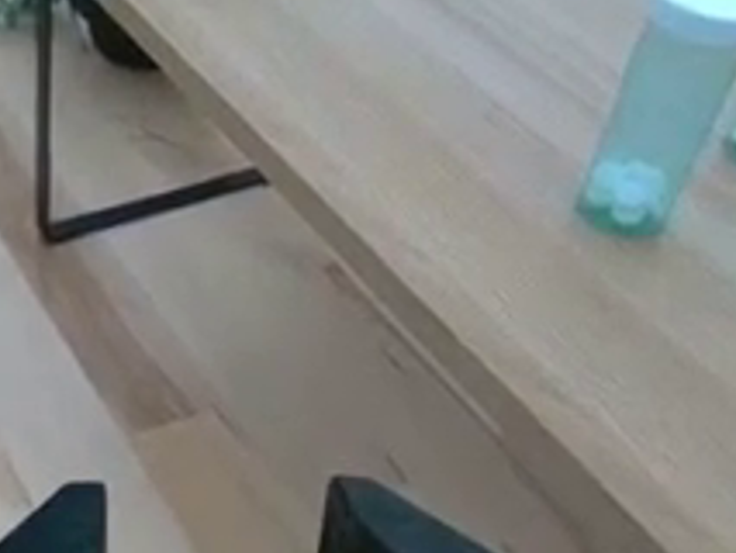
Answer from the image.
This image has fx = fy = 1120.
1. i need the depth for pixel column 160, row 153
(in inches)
21.8 inches
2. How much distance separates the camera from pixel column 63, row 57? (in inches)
23.9 inches
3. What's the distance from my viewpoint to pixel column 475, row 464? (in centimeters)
43.8 centimeters
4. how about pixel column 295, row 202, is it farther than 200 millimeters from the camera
yes
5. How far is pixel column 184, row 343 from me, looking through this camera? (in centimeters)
45.6 centimeters
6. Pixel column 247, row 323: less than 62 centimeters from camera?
yes
